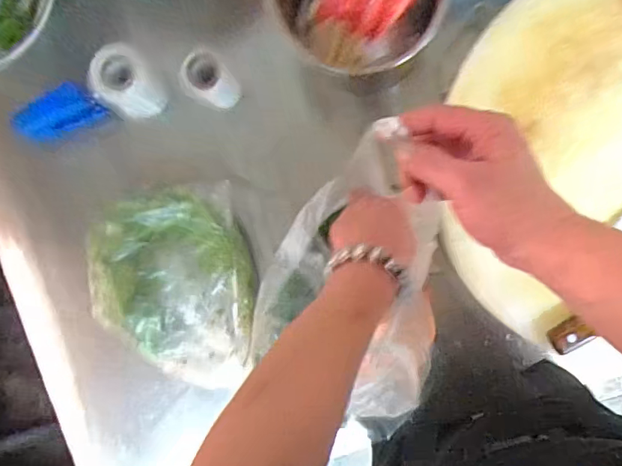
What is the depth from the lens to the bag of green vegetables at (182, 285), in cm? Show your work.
Edge pixels: (203, 185), (204, 388)
True span parallel to the image plane ≈ 24.4 cm
Span in pixels = √((204 - 203)² + (388 - 185)²) = 203 px
Focal length ≈ 470 px
Distance from the camera = focal length · true span / span in pixels = 470 · 24.4 / 203 = 56.5 cm
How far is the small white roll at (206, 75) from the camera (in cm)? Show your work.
Edge pixels: (188, 54), (231, 108)
True span parallel to the image plane ≈ 8.1 cm
Span in pixels = √((231 - 188)² + (108 - 54)²) = 69 px
Distance from the camera = focal length · true span / span in pixels = 470 · 8.1 / 69 = 55.2 cm
